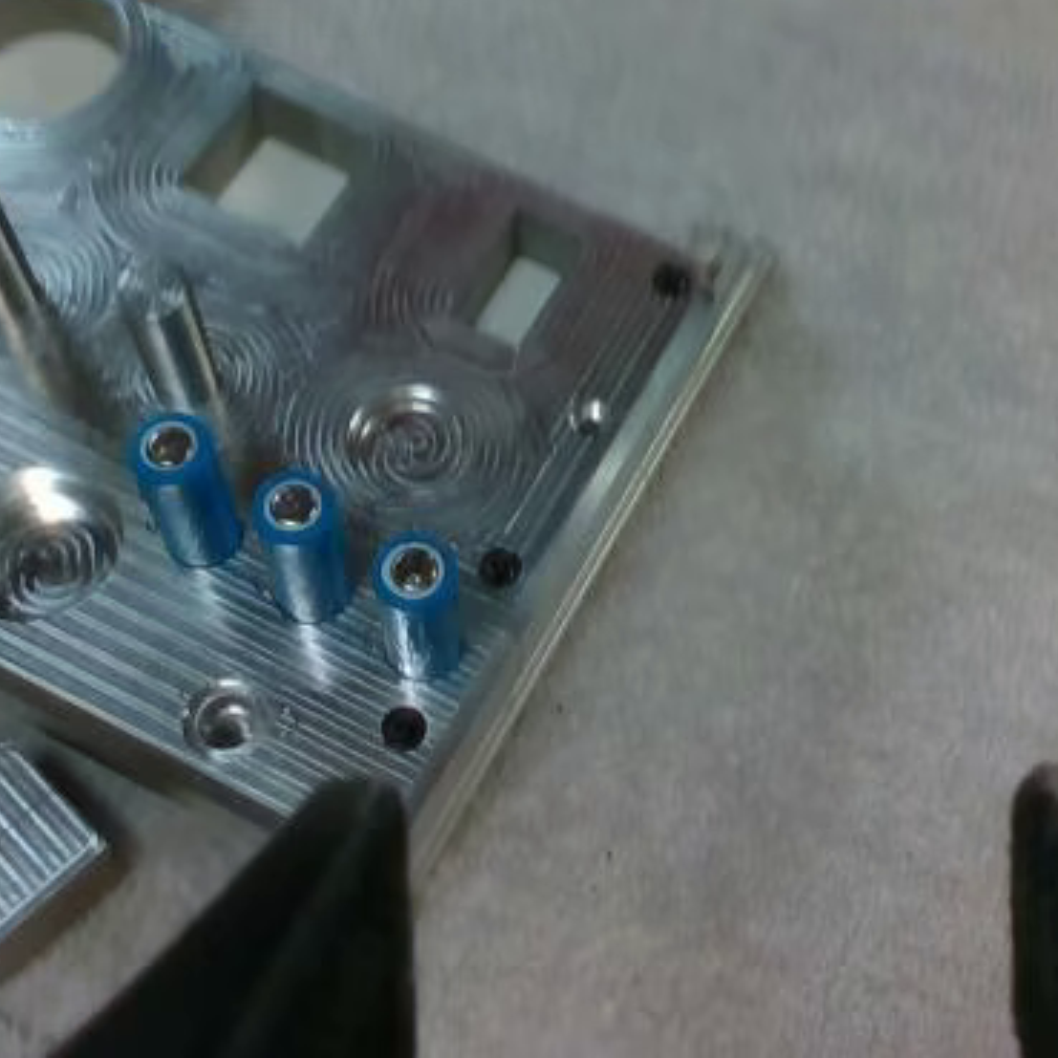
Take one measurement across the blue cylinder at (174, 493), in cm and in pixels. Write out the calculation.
Physical size ≈ 1.8 cm
Endpoints: (147, 502), (224, 478)
Apparent size = √((224 - 147)² + (502 - 478)²) = 81 px
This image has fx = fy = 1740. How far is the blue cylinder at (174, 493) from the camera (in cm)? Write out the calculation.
Distance = focal length × physical size / apparent size = 1740 × 1.8 / 81 = 38.7 cm
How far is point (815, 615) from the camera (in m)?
0.489
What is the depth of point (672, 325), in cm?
46.5
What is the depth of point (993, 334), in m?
0.537
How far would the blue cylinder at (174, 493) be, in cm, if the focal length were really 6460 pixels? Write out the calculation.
Distance = focal length × physical size / apparent size = 6460 × 1.8 / 81 = 143.6 cm
